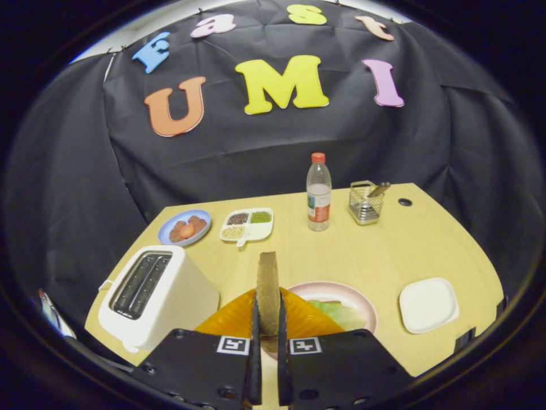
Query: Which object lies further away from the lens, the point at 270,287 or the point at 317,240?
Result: The point at 317,240.
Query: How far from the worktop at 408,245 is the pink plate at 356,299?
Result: 0.243 m.
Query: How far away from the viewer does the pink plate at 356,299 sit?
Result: 0.264 m.
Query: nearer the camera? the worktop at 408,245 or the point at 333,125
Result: The worktop at 408,245.
